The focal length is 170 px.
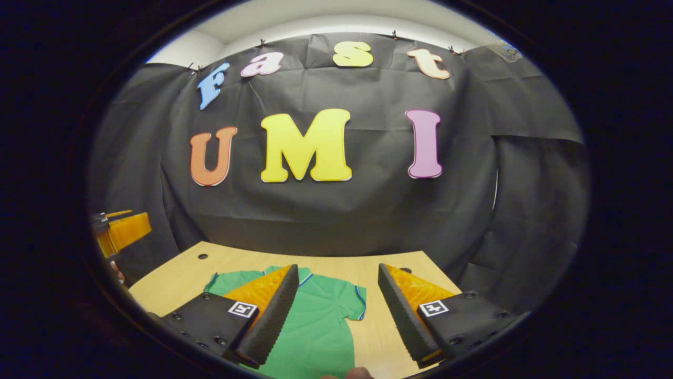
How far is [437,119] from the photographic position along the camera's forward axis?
0.564 meters

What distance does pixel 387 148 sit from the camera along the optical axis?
587mm

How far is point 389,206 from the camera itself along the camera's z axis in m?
0.618

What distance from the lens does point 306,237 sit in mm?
636

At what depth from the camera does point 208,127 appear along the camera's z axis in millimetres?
558

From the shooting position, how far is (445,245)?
2.116 feet

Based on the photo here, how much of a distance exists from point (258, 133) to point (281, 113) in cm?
13.1

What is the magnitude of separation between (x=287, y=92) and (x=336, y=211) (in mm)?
601

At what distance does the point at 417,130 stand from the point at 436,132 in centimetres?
9.6

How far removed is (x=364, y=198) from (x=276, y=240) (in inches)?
15.87

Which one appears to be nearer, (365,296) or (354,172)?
(365,296)

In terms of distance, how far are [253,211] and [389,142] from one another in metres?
0.615

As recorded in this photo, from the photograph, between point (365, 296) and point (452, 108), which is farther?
point (452, 108)

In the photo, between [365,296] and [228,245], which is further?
[228,245]

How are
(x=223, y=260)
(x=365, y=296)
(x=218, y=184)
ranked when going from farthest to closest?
(x=218, y=184), (x=223, y=260), (x=365, y=296)

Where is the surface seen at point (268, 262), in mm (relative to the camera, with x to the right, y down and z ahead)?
(-269, 305, 569)

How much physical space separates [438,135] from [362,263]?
67.0 cm

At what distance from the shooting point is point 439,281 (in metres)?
0.413

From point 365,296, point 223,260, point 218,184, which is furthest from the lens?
point 218,184

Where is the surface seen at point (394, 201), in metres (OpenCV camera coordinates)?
(0.216, 0.034, 0.615)

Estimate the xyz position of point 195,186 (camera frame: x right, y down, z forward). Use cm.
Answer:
(-66.8, -4.0, 58.6)

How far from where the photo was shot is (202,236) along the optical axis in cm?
63.3

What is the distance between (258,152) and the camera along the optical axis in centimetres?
59.6
